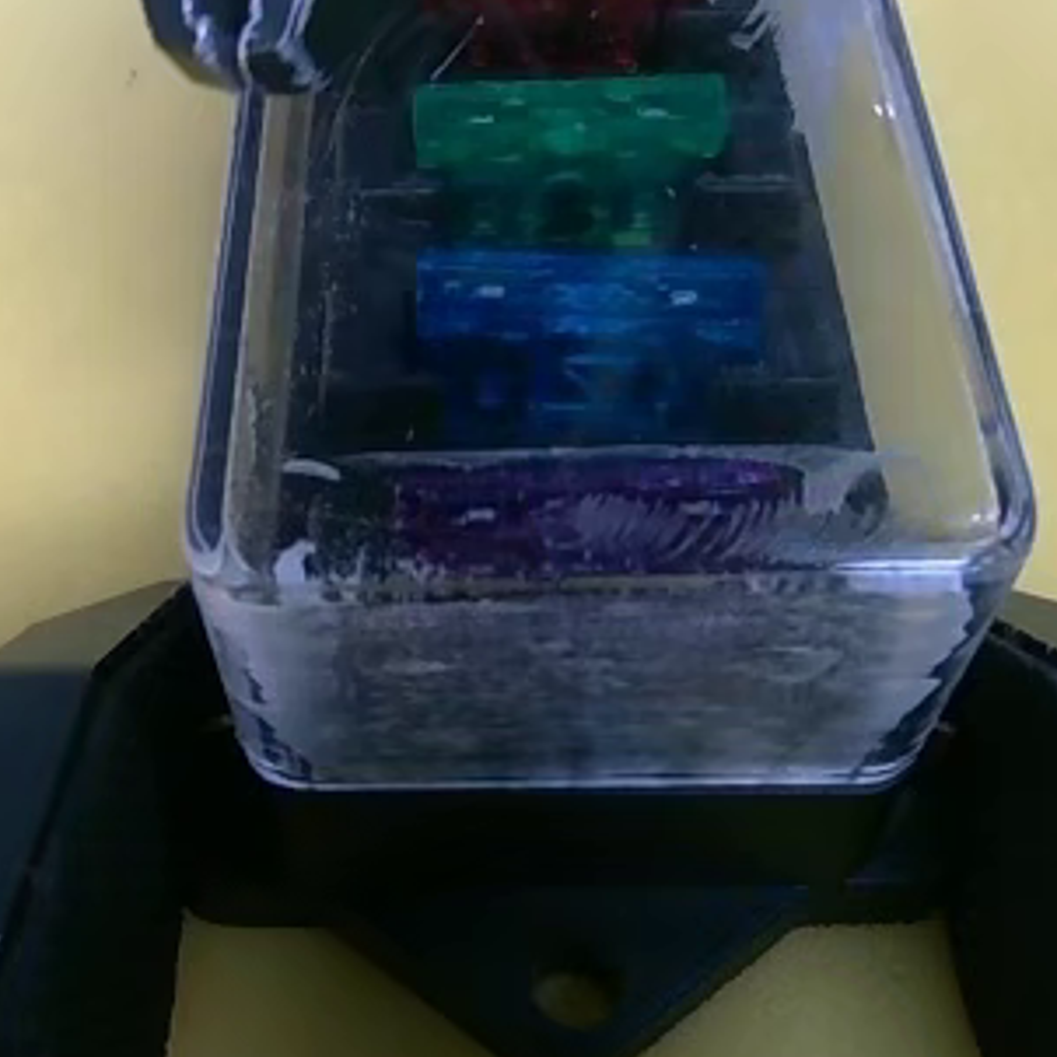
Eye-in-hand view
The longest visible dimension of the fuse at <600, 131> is 19 millimeters.
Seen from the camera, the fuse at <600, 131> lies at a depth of 85 millimeters.
